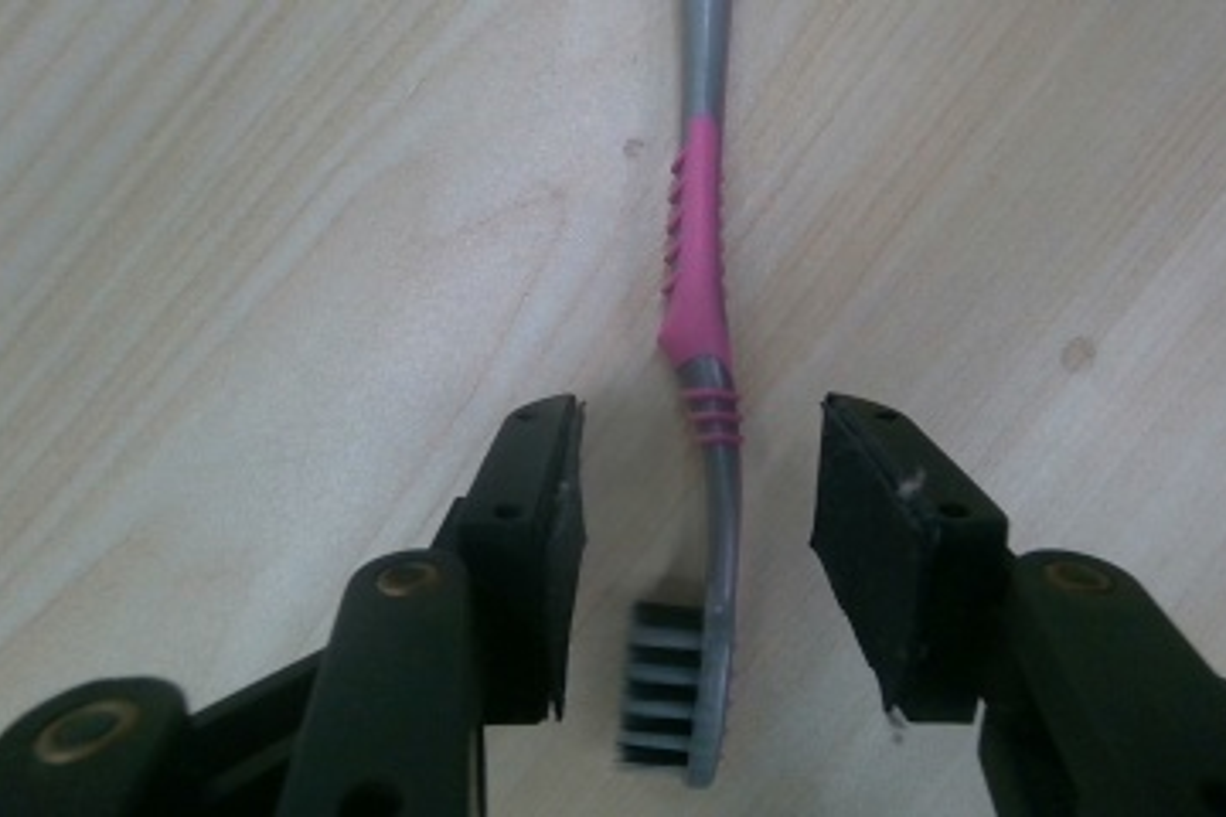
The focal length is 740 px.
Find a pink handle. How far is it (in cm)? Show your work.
Pixel: (693, 331)
Edges: (685, 138), (695, 356)
Size in the image = sqrt((695 - 685)^2 + (356 - 138)^2) = 218 px
Physical size ≈ 3.6 cm
Depth = focal length * physical size / size in the image = 740 * 3.6 / 218 = 12.2 cm
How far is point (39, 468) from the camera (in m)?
0.120
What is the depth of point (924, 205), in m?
0.126
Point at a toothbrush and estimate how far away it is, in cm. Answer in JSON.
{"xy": [682, 638], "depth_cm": 11.8}
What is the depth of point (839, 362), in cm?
12.6
